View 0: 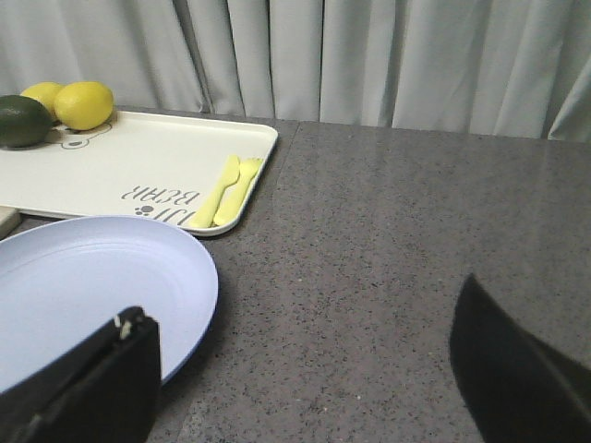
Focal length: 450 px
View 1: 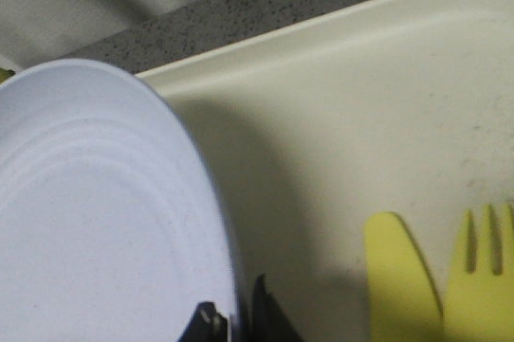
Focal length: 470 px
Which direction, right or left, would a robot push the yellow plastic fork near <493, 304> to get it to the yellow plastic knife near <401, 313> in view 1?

Left

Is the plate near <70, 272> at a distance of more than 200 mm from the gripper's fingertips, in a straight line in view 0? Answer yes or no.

Yes

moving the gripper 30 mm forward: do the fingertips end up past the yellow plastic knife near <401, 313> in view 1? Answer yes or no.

Yes

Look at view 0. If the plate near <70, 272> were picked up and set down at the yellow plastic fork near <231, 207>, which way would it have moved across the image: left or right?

Right

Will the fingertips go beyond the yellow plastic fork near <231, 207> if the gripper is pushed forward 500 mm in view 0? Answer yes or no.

Yes

